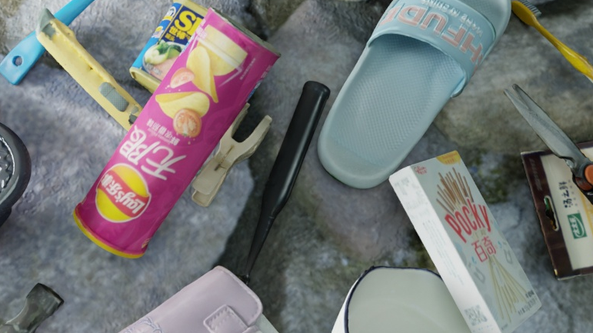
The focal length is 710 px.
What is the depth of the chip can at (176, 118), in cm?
58.5
